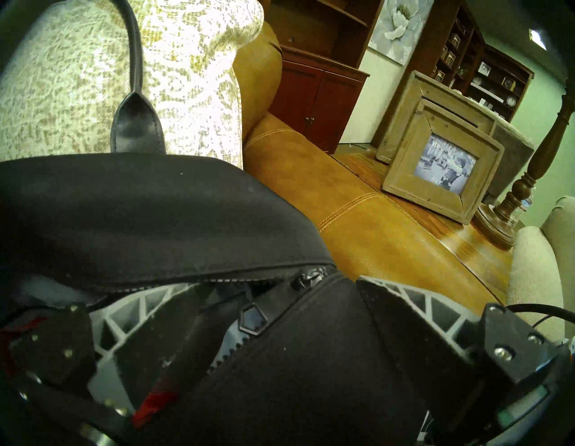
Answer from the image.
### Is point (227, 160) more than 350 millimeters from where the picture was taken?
no

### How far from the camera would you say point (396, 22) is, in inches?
67.7

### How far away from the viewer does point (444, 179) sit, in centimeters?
55.7

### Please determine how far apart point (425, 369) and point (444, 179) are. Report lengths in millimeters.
653

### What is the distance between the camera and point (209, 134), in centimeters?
21.0

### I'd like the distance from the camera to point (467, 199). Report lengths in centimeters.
56.0

